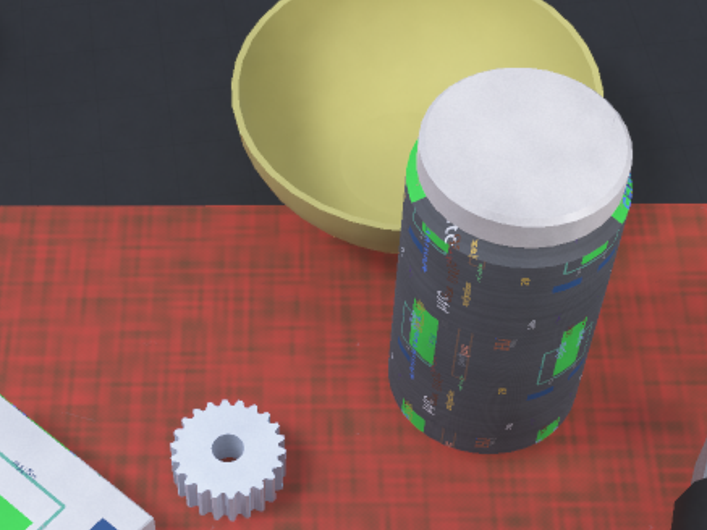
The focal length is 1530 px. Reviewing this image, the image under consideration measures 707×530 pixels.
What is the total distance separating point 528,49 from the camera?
0.717 m

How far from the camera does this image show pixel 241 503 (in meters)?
0.592

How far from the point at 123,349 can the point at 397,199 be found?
144mm

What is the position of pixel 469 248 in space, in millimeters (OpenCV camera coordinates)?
(39, -6, 518)

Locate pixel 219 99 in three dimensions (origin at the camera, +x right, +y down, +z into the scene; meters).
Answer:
(-0.065, -0.080, 0.736)

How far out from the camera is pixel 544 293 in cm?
52.9

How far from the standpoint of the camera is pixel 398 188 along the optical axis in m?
0.700

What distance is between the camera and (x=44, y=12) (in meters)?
0.769

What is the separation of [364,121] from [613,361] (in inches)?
6.59

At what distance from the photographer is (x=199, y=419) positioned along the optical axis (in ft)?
1.984

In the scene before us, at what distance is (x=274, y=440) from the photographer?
600 mm

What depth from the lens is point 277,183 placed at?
637 millimetres
